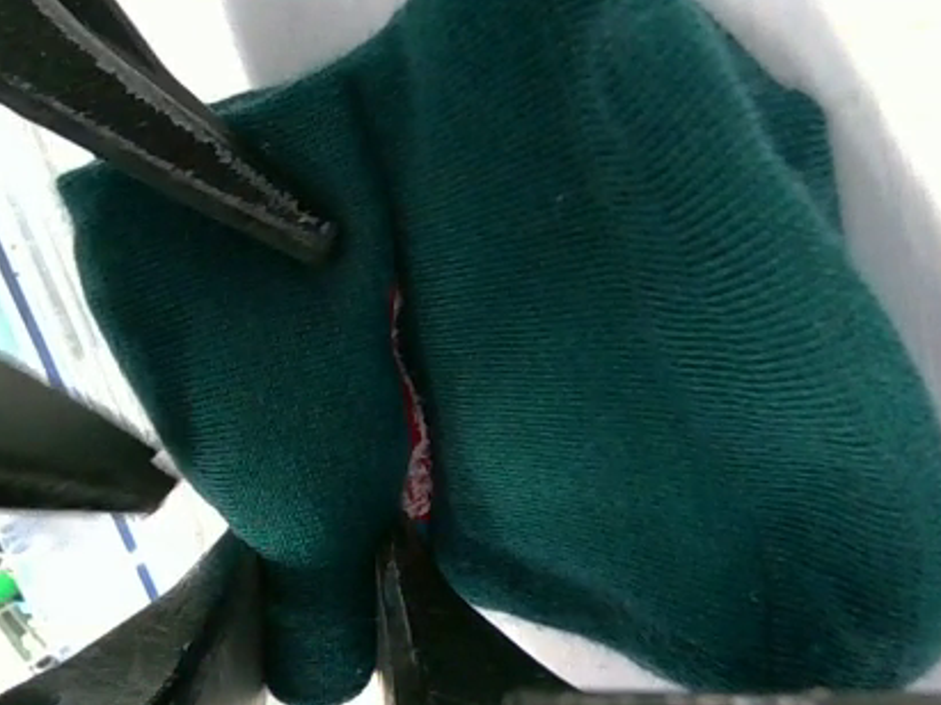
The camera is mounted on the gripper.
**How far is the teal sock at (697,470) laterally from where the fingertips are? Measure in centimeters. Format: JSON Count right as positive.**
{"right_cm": 4.1}

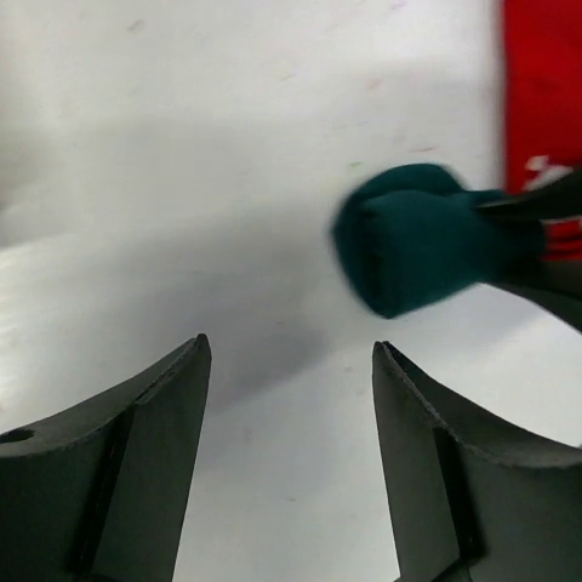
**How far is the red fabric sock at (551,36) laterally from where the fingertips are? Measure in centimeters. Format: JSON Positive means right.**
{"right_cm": 13.6}

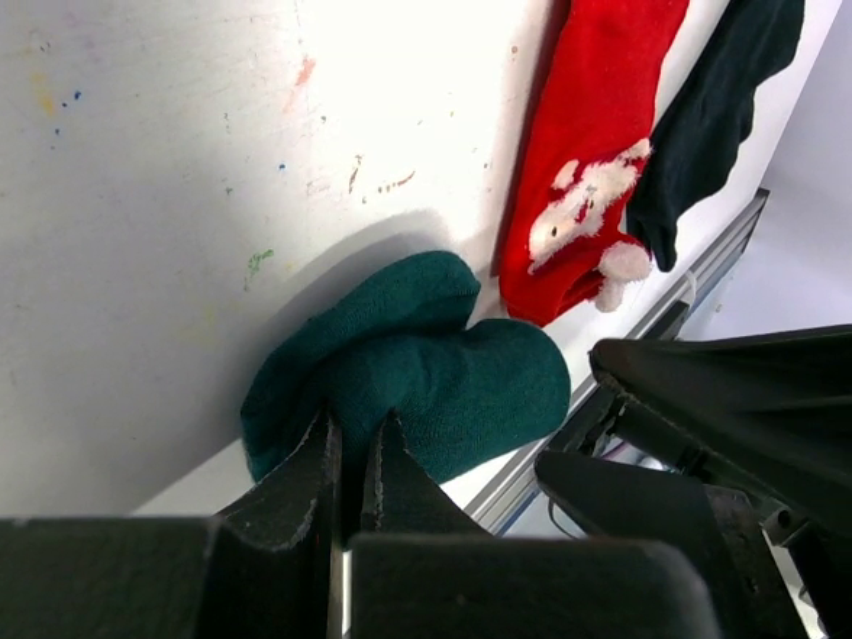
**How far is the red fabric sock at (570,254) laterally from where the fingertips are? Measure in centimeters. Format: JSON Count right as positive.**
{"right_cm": 7.6}

